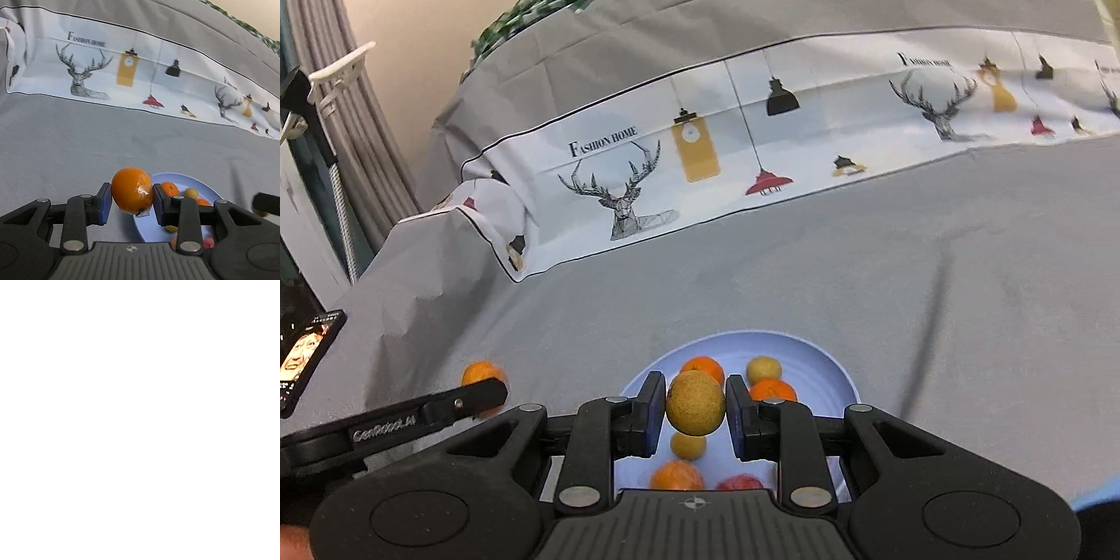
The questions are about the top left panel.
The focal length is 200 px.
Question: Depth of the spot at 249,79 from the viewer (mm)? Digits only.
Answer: 814

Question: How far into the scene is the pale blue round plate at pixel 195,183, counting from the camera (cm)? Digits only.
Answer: 36.8

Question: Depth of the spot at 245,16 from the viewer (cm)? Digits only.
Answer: 79.4

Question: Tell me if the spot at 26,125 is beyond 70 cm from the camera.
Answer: no

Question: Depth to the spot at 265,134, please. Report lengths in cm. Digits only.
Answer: 95.4

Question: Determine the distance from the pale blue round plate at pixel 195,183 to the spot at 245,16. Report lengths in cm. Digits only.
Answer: 96.4

